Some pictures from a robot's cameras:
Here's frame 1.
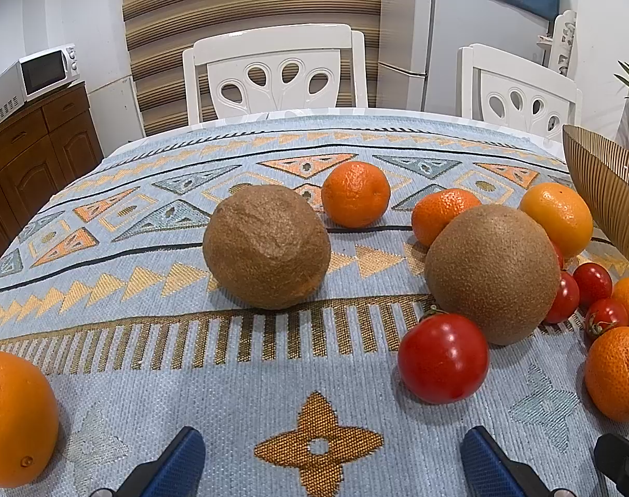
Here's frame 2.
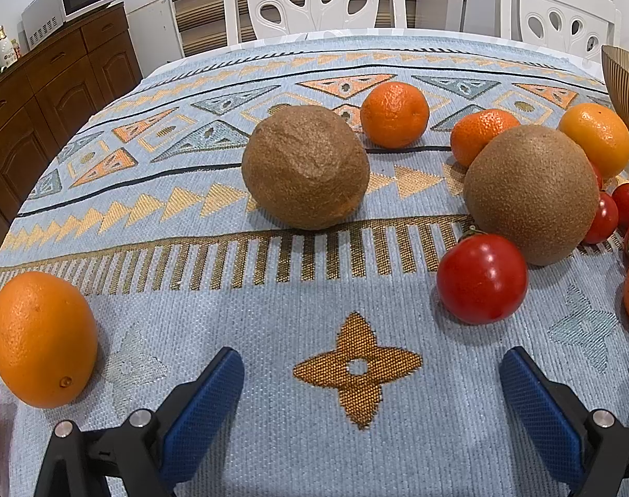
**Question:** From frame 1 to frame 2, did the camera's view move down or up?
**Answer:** Down

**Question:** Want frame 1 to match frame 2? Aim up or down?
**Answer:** Down

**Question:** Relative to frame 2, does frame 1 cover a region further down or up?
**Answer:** Up

